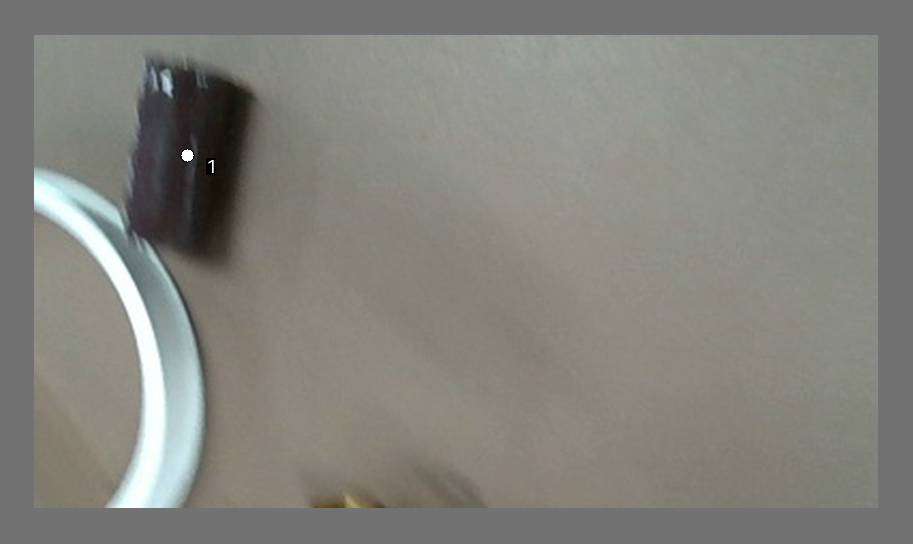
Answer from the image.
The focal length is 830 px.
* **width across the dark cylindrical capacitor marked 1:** 4cm
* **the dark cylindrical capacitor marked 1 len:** 6cm
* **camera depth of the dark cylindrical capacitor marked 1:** 28cm
